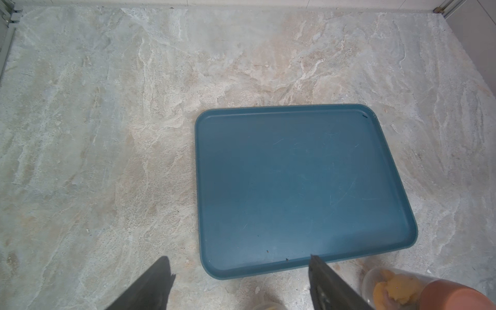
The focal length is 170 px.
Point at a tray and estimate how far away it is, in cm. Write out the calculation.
Location: (300, 186)
Edge pixels: (197, 195), (401, 184)
Apparent span = √((401 − 197)² + (195 − 184)²) = 204 px
Real span ≈ 37.3 cm
Distance from the camera = focal length × real span / apparent span = 170 × 37.3 / 204 = 31.1 cm
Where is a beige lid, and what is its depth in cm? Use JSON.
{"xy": [445, 295], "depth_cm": 18.8}
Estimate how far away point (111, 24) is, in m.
0.365
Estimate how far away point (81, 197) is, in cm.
26.3
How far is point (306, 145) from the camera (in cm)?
32.8
